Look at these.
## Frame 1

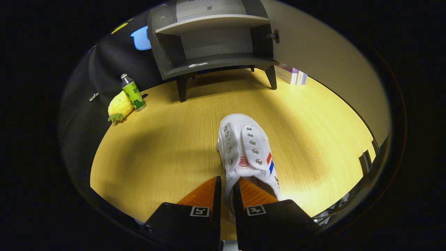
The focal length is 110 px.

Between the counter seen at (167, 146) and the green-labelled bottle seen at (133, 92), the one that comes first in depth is the counter.
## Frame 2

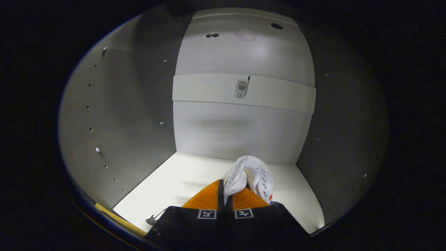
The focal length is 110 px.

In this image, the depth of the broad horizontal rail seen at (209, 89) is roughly 9.4 inches.
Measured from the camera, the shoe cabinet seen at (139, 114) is 6.3 inches away.
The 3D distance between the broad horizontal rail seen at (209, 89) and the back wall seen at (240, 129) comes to 4.9 inches.
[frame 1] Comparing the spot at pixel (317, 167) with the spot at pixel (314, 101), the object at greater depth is the spot at pixel (314, 101).
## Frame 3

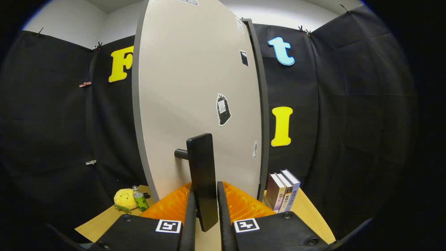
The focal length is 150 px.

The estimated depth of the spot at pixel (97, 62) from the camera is 27.3 inches.
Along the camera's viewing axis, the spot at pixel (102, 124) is 27.9 inches out.
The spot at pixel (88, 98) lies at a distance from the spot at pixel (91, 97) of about 1.4 inches.
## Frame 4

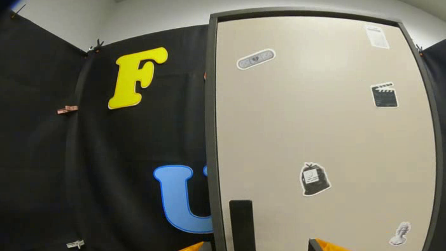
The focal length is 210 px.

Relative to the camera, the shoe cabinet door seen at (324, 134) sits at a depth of 9.9 inches.
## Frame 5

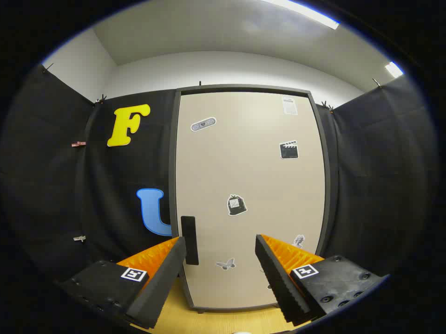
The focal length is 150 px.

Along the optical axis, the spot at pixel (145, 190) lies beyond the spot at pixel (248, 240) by 15.4 inches.
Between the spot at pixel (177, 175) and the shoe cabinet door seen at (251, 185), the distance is 6.2 inches.
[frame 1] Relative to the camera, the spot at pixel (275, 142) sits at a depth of 8.4 inches.
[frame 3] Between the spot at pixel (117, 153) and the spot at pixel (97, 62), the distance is 31.3 inches.
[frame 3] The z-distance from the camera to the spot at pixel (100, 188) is 26.6 inches.
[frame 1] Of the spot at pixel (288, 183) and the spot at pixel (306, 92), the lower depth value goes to the spot at pixel (288, 183).
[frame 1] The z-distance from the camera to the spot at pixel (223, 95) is 14.0 inches.
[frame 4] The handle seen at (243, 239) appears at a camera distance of 9.7 inches.
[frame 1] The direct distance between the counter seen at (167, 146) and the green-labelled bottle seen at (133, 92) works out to 12.7 inches.
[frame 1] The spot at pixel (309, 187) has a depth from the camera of 5.4 inches.
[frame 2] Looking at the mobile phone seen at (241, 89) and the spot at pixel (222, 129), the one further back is the spot at pixel (222, 129).
